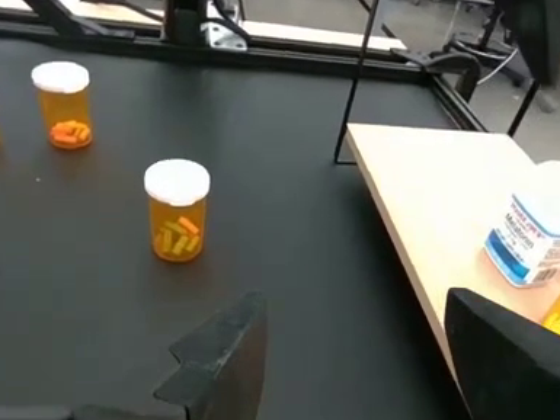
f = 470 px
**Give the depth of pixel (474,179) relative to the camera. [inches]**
17.1 in

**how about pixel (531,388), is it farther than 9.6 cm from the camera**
no

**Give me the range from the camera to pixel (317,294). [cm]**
36.1 cm

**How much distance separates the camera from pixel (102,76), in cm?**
57.3 cm

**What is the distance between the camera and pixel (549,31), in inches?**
9.2 in

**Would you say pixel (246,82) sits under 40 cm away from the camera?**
no

